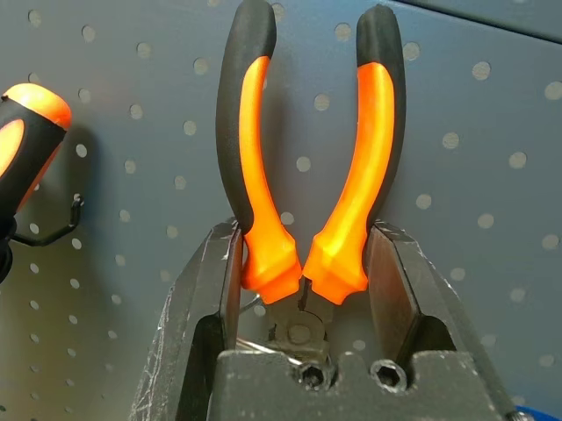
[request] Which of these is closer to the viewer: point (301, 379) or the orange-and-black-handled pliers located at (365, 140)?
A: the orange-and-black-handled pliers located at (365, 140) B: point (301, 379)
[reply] B
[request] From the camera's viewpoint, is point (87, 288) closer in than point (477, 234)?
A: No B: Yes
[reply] A
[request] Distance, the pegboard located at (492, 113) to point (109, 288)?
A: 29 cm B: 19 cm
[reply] B
